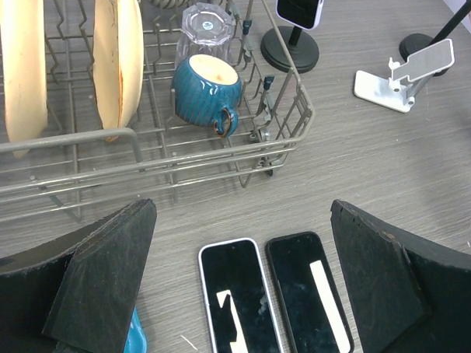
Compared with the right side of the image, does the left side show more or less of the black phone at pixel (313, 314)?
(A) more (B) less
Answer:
B
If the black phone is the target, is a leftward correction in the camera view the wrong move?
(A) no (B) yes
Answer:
B
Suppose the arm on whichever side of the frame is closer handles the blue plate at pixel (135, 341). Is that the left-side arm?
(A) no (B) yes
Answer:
B
